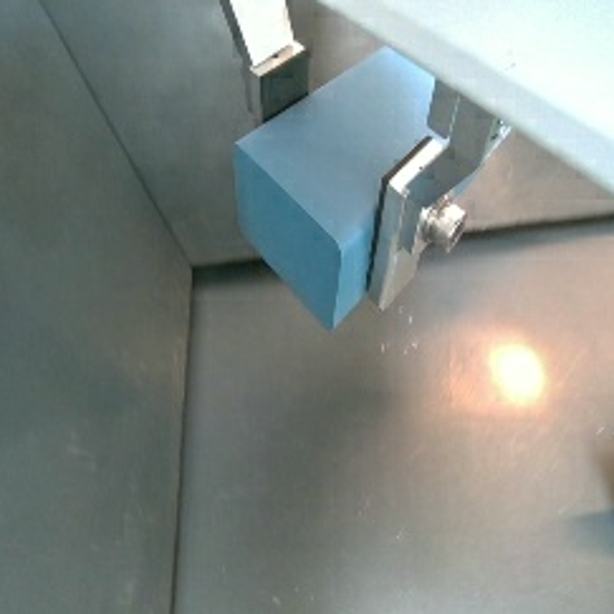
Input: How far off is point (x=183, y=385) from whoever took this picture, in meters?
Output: 0.21 meters or so.
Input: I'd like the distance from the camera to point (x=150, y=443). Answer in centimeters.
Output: Close to 18 centimeters.
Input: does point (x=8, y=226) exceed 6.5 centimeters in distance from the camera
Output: Yes.
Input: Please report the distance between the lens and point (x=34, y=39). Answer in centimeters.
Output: It's 20 centimeters away.
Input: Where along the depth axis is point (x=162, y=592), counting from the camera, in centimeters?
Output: 16 centimeters or so.
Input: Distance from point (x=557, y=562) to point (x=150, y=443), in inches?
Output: About 7 inches apart.
